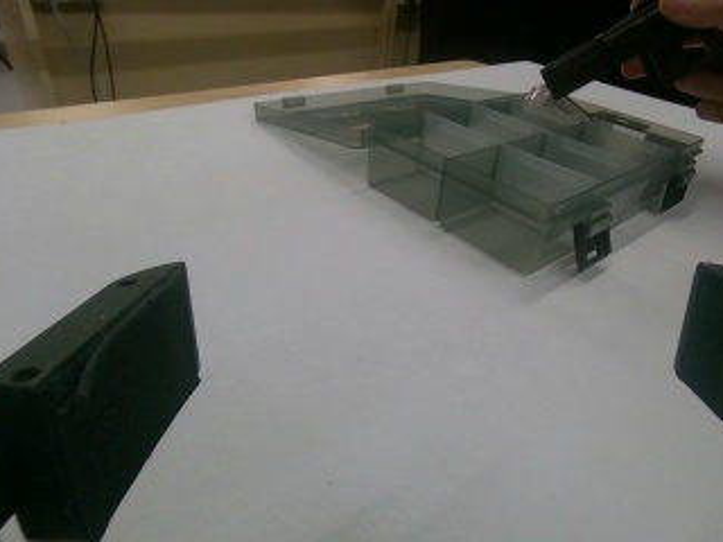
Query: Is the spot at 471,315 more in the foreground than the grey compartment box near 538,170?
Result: yes
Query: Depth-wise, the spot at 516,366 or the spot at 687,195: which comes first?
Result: The spot at 516,366 is closer to the camera.
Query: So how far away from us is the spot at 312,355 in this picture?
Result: It's roughly 19 centimetres from the lens.
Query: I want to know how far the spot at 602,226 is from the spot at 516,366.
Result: I get 10 centimetres.
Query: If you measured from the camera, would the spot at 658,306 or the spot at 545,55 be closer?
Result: The spot at 658,306, by the look of it.
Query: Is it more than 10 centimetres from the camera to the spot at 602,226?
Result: yes
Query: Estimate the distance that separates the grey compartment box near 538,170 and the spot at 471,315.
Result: About 10 centimetres.
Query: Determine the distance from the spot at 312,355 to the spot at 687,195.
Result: roughly 31 centimetres
